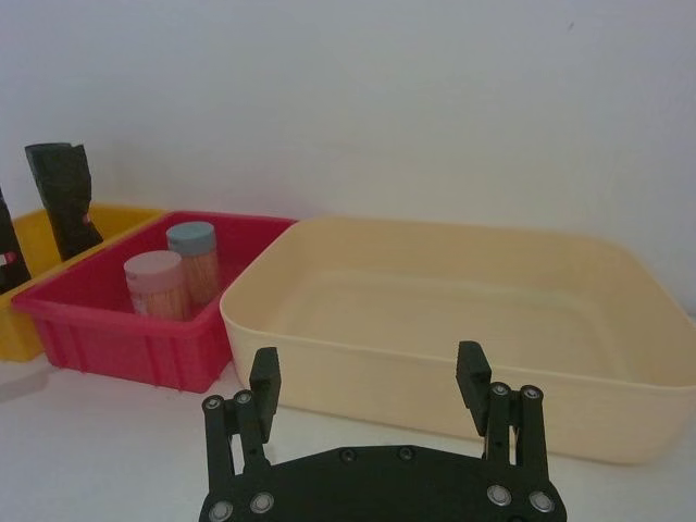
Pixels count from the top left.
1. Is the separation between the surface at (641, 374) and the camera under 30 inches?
yep
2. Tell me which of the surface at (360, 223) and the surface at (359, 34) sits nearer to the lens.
Between the surface at (360, 223) and the surface at (359, 34), the lens is nearest to the surface at (359, 34).
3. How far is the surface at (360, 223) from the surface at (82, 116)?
The direct distance between the surface at (360, 223) and the surface at (82, 116) works out to 15.9 inches.
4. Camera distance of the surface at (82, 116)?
The surface at (82, 116) is at a depth of 22.4 inches.
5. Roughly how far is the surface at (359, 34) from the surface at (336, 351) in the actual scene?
The surface at (359, 34) and the surface at (336, 351) sit about 13.0 inches from each other.
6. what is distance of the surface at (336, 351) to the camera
By my estimate, the surface at (336, 351) is 11.3 inches from the camera.
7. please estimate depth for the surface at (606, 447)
Along the camera's viewing axis, the surface at (606, 447) is 11.1 inches out.
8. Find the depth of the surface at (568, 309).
Relative to the camera, the surface at (568, 309) sits at a depth of 18.4 inches.
